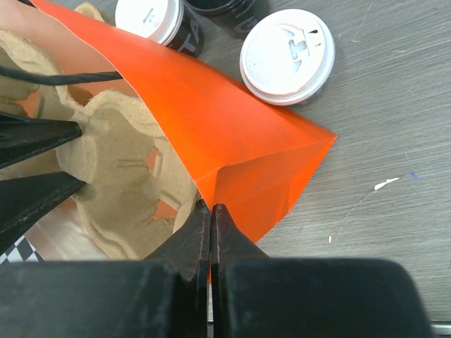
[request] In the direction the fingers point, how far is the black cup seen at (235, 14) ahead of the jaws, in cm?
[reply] Around 26.0 cm.
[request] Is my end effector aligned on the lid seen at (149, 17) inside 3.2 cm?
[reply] No.
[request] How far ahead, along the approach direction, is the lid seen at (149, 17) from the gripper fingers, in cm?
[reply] Around 27.3 cm.
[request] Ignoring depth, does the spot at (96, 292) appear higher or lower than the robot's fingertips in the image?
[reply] Lower.
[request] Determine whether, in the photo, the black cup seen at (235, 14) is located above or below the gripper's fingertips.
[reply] Above.
